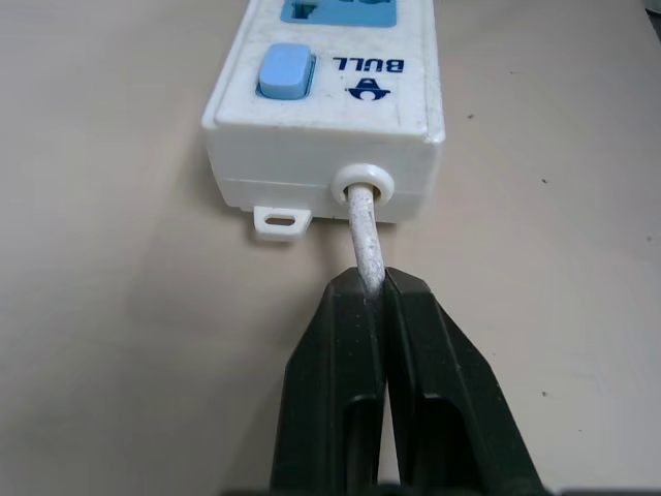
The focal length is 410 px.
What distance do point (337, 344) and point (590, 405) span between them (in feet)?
0.26

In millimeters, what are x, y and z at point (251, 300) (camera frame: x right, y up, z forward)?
(-22, -14, 117)

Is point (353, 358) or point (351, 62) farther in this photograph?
point (351, 62)

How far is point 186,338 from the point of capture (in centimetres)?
11.0

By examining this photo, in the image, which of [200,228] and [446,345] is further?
[200,228]

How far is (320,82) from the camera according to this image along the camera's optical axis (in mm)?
104

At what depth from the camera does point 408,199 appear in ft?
0.37

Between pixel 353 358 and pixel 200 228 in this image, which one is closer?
pixel 353 358

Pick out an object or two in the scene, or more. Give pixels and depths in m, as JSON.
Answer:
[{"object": "blue switch", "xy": [286, 70], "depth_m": 0.102}]

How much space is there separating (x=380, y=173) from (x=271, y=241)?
0.137ft

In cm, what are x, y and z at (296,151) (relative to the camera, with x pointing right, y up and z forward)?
(-0.8, 2.5, 10.2)

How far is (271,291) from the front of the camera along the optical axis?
4.64 inches

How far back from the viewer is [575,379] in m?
0.11

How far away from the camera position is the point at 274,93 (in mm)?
101

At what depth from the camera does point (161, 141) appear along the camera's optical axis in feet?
0.49

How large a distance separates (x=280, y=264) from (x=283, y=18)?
0.249 feet

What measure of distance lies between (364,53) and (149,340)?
0.10m

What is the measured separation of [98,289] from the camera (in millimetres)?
119
